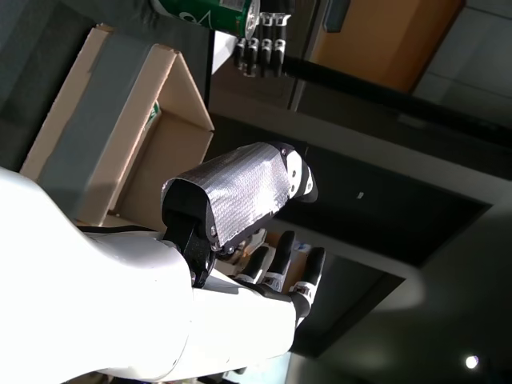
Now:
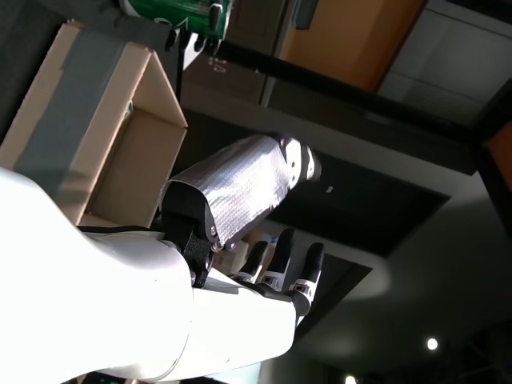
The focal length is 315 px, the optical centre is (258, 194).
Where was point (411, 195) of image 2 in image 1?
[448, 202]
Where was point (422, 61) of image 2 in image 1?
[462, 61]
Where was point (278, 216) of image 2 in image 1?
[305, 222]
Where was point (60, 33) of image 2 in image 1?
[89, 37]
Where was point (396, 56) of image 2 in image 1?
[432, 57]
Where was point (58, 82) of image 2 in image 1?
[86, 84]
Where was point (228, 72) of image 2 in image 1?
[257, 77]
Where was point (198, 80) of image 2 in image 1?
[227, 85]
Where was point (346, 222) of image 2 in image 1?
[377, 229]
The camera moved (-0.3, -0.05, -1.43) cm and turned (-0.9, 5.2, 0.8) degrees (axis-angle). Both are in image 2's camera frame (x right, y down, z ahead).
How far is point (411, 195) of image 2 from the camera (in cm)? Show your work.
Match in image 1: (448, 202)
Lens distortion: small
Without the rotation = (448, 202) rotated by (0.9, -5.2, -0.8) degrees = (411, 194)
Parallax in y = 194 - 195 = -1 px, too small to triangulate
Depth ~ 265.6 cm
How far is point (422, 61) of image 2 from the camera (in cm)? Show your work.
Match in image 1: (462, 61)
Lens distortion: small
Without the rotation = (462, 61) rotated by (0.9, -5.2, -0.8) degrees = (423, 60)
Parallax in x = 423 - 422 = 1 px, too small to triangulate
Depth ~ 212.4 cm
